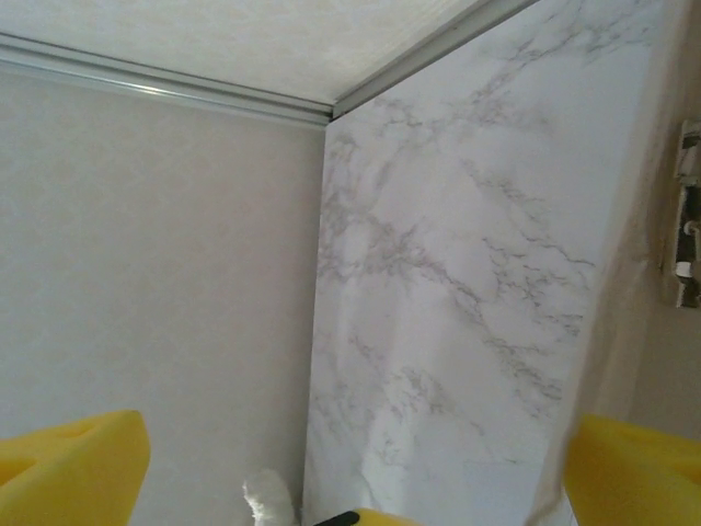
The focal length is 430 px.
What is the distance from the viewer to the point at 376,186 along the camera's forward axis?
554 mm

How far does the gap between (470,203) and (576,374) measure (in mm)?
171

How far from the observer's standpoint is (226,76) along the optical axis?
639 mm

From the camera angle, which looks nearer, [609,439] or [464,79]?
[609,439]

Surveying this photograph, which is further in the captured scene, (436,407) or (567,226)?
(436,407)

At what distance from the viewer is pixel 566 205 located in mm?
299

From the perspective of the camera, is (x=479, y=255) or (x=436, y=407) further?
(x=436, y=407)

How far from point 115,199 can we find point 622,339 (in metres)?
0.656

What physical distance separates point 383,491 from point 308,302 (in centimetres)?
35.5

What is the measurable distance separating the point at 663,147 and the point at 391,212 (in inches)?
11.91

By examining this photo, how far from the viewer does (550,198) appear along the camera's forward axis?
312mm

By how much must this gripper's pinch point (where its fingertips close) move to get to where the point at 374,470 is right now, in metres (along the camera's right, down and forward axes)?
(0.029, 0.216, 0.436)

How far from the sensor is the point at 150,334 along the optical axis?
26.32 inches

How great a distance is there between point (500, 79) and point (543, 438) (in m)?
0.288

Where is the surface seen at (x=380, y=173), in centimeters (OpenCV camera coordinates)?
(3.8, -11.8, 54.6)

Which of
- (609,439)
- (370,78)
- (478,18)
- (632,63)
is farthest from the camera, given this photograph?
(370,78)

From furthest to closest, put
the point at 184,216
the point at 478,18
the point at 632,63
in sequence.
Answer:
1. the point at 184,216
2. the point at 478,18
3. the point at 632,63

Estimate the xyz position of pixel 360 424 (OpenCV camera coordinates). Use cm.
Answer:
(1.4, 20.7, 56.5)

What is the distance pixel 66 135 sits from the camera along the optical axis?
0.607 meters

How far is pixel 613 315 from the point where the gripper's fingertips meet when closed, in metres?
0.237

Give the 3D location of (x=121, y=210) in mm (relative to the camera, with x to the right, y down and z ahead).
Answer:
(-344, -84, 643)

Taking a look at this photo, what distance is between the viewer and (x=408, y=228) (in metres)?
0.483

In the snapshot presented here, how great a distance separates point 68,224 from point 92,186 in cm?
6.3

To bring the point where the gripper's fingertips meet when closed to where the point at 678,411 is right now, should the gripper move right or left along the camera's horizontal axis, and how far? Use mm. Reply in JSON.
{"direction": "right", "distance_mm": 177}

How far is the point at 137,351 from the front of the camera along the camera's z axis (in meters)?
0.661

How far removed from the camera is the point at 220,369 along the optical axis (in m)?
0.717

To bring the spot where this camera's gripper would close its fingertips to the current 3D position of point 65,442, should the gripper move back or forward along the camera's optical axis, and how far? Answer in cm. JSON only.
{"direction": "back", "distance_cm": 1.8}
